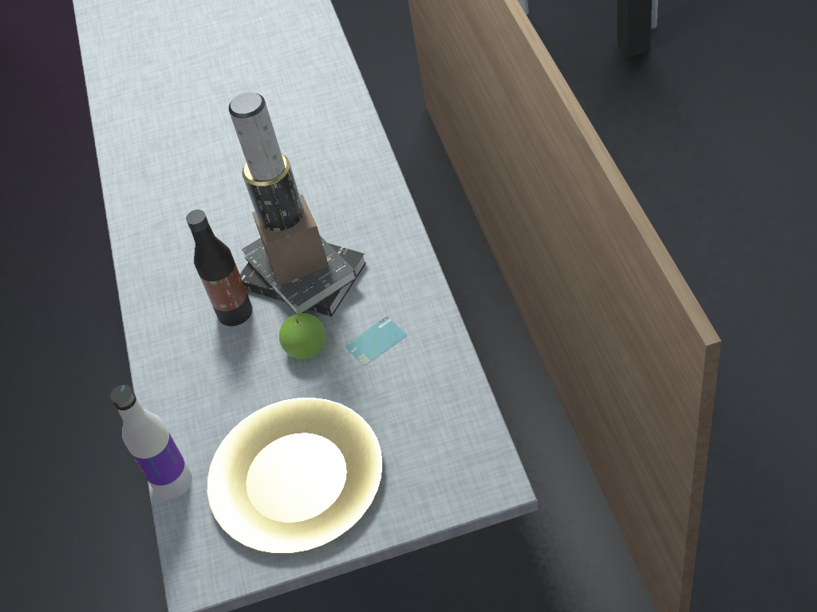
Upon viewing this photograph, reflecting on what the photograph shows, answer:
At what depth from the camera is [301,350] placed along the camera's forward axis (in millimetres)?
1777

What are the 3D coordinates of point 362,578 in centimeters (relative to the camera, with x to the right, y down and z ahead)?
(-9.3, 55.4, 233.6)

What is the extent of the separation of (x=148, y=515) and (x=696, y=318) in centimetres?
147.5

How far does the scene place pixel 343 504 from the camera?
64.33 inches

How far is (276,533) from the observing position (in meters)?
1.618

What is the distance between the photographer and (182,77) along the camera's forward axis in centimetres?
231.2

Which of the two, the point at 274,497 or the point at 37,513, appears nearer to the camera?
the point at 274,497

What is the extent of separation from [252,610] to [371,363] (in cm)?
79.1

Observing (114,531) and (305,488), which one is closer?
(305,488)

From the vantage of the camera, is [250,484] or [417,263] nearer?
[250,484]

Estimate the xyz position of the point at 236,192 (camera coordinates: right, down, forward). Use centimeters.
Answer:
(-31.1, -20.6, 208.0)

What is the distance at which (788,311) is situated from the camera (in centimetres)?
260.3

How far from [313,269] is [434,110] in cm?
130.8

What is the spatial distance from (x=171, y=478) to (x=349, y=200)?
2.033 feet

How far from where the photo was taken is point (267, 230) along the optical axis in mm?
1804

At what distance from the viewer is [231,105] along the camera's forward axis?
1.627 meters

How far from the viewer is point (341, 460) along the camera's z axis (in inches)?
66.43

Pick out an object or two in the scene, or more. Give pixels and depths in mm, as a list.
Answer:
- can (256, 136): 1642 mm
